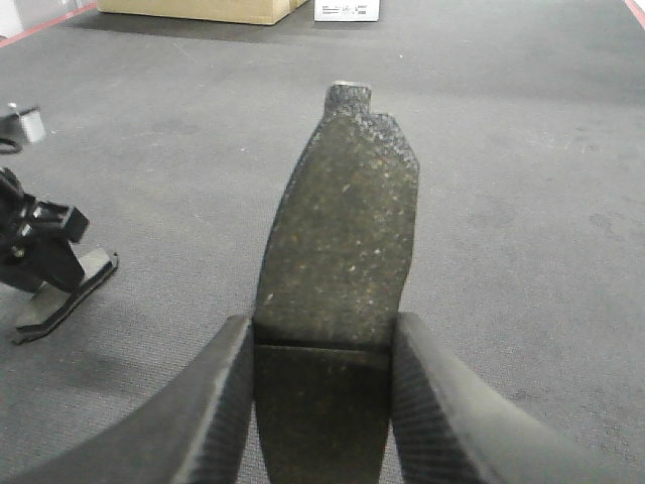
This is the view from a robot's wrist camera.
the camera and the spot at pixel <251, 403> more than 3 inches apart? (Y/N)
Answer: Y
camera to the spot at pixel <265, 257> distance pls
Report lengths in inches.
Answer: about 4.5 inches
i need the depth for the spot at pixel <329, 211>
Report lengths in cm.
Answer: about 11.2 centimeters
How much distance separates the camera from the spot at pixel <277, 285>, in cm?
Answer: about 11.4 centimeters
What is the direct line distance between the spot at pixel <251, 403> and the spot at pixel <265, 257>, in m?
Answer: about 0.034 meters
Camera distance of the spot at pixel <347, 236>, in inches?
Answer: about 4.4 inches
